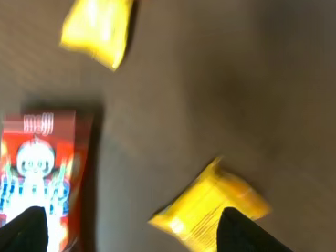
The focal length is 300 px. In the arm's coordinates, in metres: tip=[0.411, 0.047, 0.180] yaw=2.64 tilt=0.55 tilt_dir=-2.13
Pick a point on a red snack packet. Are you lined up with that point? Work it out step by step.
Red snack packet: pixel (41, 182)
Going straight down, the gripper lands at: (122, 171)
Offset right in the picture ~ -0.064 m
Offset up in the picture ~ -0.004 m
Picture right, in the arm's axes = (cos(yaw), sin(yaw)) = (cos(2.64), sin(2.64)) = (-0.877, 0.481)
Picture up, in the arm's axes = (-sin(yaw), cos(yaw)) = (-0.481, -0.877)
Move = offset right * picture right + offset up * picture up = -0.064 * (-0.877, 0.481) + (-0.004) * (-0.481, -0.877) = (0.058, -0.027) m
Target = tip + move = (0.411, 0.047) + (0.058, -0.027) = (0.469, 0.020) m
Distance to move = sqrt(0.058**2 + (-0.027)**2) = 0.064 m
Lined up (within 0.02 m)? 0.064 >= 0.02, so no
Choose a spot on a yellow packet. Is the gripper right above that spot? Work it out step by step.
Yellow packet: pixel (210, 208)
Going straight down, the gripper lands at: (122, 171)
Offset right in the picture ~ 0.075 m
Offset up in the picture ~ -0.028 m
Picture right, in the arm's axes = (cos(yaw), sin(yaw)) = (cos(2.64), sin(2.64)) = (-0.877, 0.481)
Picture up, in the arm's axes = (-sin(yaw), cos(yaw)) = (-0.481, -0.877)
Move = offset right * picture right + offset up * picture up = 0.075 * (-0.877, 0.481) + (-0.028) * (-0.481, -0.877) = (-0.052, 0.061) m
Target = tip + move = (0.411, 0.047) + (-0.052, 0.061) = (0.359, 0.108) m
Distance to move = sqrt((-0.052)**2 + 0.061**2) = 0.080 m
Lined up (within 0.02 m)? 0.080 >= 0.02, so no
